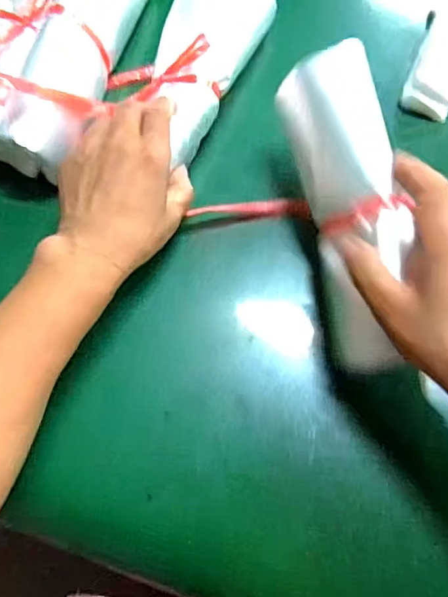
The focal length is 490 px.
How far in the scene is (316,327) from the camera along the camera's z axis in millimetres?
369

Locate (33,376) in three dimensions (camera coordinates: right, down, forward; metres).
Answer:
(-0.109, 0.045, 0.276)

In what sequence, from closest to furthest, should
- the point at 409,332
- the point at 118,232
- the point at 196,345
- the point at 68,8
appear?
the point at 409,332 → the point at 118,232 → the point at 196,345 → the point at 68,8

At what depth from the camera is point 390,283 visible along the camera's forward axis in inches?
11.01

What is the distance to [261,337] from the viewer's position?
365mm

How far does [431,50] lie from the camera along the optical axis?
0.43 meters

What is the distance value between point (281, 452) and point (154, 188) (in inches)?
7.64

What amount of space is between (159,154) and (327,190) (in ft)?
0.37

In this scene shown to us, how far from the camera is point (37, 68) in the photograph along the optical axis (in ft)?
1.23

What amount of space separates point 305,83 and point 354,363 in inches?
7.39

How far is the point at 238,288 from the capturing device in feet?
1.24

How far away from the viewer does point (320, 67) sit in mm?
343

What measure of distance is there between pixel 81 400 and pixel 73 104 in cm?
22.0

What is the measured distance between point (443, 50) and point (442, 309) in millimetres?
266

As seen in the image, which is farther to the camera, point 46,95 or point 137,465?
point 46,95

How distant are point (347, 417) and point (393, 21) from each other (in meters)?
0.34

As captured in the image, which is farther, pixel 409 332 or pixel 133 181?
pixel 133 181

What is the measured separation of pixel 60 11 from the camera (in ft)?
1.28

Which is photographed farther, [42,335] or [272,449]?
[272,449]

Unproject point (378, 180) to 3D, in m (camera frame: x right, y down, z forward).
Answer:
(0.095, -0.071, 0.319)

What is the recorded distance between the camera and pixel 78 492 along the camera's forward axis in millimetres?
325

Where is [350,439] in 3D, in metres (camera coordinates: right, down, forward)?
(0.086, 0.097, 0.331)

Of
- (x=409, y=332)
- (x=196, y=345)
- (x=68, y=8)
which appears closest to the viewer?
(x=409, y=332)
